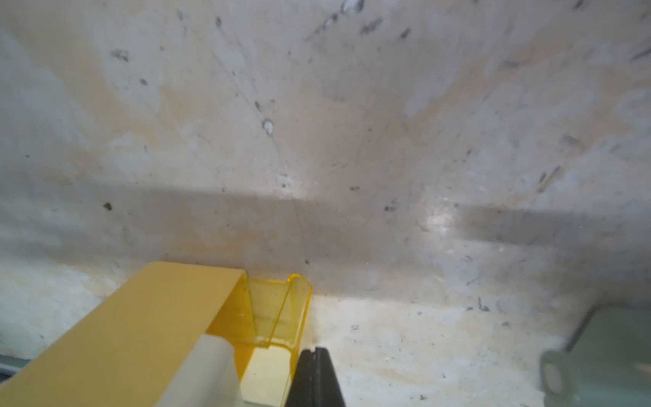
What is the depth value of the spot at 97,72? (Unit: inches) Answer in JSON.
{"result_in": 3.4}
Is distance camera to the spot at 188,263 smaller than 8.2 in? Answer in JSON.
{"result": true}
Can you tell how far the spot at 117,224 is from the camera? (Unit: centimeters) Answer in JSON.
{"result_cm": 11.5}
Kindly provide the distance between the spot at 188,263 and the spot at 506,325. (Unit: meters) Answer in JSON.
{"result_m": 0.138}
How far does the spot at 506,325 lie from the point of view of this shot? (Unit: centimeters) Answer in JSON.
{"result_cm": 10.6}
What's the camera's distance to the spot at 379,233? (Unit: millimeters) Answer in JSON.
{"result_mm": 97}
